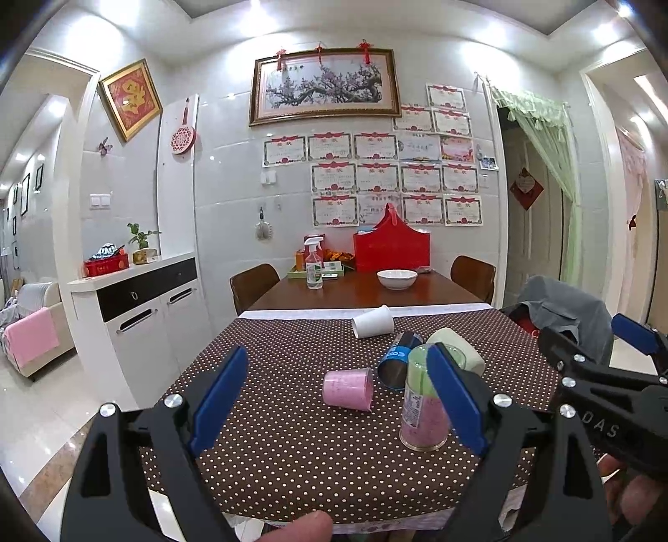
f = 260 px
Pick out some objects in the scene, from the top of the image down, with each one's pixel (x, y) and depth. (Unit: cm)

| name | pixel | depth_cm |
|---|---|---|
| framed blossom painting | [324, 82] | 132.8 |
| red basket | [392, 244] | 135.3 |
| green potted plant | [144, 254] | 112.9 |
| clear spray bottle | [313, 262] | 108.5 |
| brown wooden chair | [477, 277] | 113.7 |
| white bowl | [396, 279] | 99.0 |
| brown wooden chair | [247, 287] | 110.1 |
| white cup | [378, 321] | 59.8 |
| pink cup | [349, 389] | 35.2 |
| pink green plastic bottle | [426, 425] | 25.6 |

